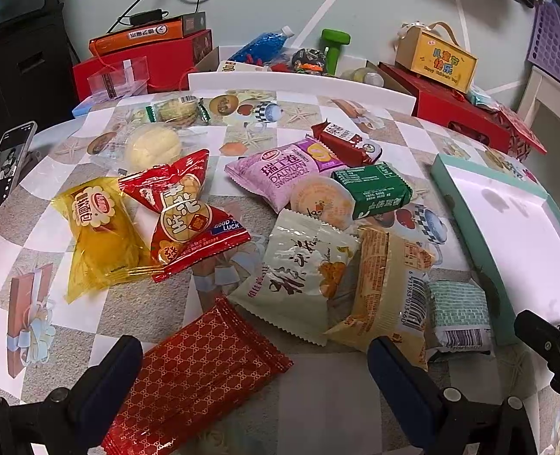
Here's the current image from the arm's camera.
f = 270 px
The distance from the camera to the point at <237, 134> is 0.307 metres.
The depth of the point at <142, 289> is 0.165 metres.
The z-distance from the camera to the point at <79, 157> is 0.273 metres.
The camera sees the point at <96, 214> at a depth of 0.166 metres.
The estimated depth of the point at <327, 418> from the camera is 0.123 metres.
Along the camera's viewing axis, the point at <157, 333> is 0.146 metres out.
